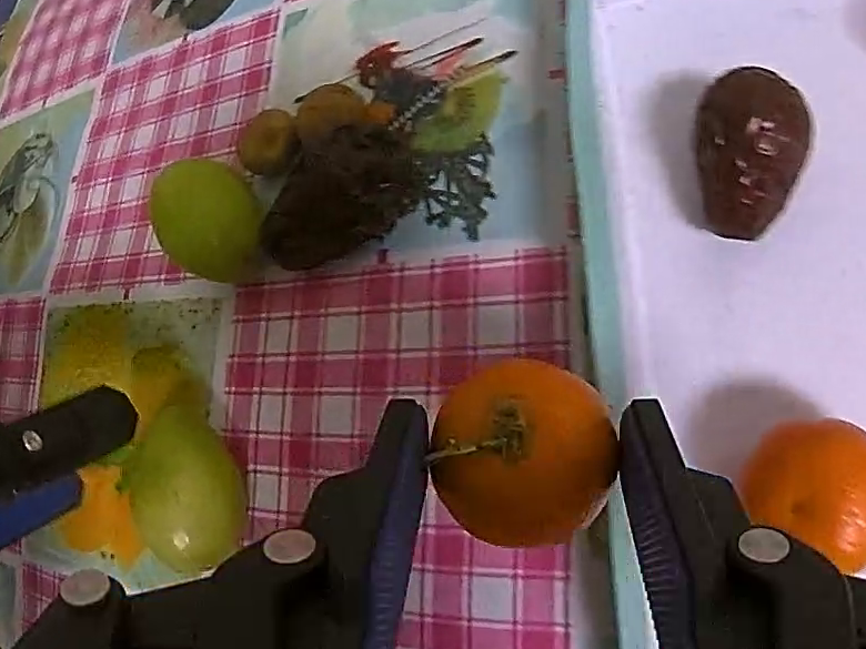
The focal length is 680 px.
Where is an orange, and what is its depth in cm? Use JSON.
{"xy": [522, 460], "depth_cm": 11.2}
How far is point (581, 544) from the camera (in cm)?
17.1
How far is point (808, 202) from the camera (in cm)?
18.1
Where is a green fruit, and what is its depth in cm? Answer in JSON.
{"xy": [201, 205], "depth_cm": 21.2}
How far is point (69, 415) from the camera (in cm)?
15.4
